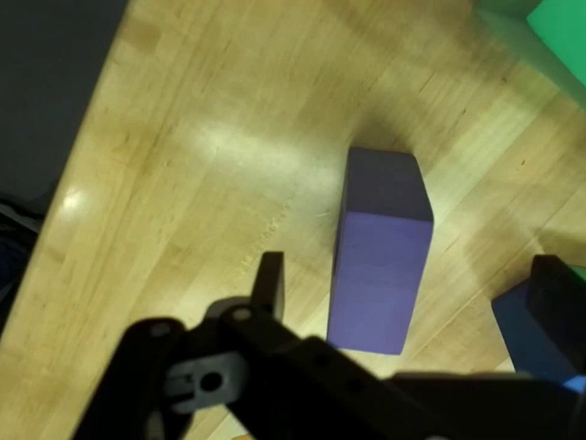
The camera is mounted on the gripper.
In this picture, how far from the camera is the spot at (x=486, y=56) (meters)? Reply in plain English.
Its depth is about 0.213 meters.
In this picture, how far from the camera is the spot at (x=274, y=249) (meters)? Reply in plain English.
Its depth is about 0.282 meters.
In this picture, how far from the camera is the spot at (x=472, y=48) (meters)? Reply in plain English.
Its depth is about 0.212 meters.
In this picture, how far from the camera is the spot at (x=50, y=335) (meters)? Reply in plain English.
Its depth is about 0.341 meters.
